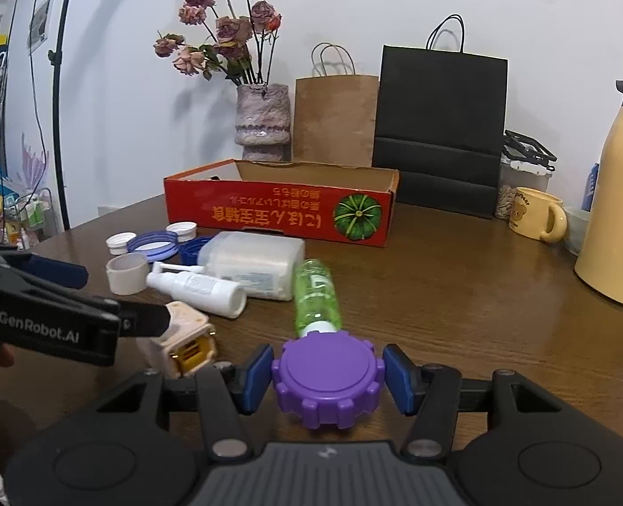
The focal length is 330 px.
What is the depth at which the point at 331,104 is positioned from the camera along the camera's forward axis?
2.269ft

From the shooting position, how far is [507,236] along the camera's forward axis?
1.606 ft

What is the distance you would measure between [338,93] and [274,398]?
2.211 ft

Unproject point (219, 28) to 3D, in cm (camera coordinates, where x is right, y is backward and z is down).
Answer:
(-19.9, -55.9, -47.5)

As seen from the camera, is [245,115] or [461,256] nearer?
[461,256]

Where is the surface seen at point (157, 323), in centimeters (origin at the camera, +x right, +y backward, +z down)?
(-8.2, -16.0, 3.6)

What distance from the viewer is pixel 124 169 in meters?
1.117

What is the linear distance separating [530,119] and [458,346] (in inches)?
25.02

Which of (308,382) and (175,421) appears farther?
(175,421)

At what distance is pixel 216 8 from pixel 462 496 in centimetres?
109.7

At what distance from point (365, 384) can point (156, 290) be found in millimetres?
224

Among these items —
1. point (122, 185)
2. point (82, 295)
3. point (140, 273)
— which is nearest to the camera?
point (82, 295)

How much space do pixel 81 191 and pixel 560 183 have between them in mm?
1828

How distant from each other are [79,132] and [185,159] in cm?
74.1

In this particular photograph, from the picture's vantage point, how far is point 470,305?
283 mm

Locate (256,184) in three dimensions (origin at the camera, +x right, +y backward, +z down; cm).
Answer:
(-7.1, -41.5, -8.7)

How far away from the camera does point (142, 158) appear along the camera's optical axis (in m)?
1.060

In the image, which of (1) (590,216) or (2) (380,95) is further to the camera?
(2) (380,95)

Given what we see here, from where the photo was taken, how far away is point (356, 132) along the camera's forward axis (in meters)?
0.683

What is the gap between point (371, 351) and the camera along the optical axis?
0.136 metres

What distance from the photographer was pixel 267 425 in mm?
161

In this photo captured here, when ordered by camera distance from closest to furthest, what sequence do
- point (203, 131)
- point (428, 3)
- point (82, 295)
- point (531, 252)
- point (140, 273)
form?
point (82, 295), point (140, 273), point (531, 252), point (428, 3), point (203, 131)

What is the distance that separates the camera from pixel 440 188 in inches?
23.91
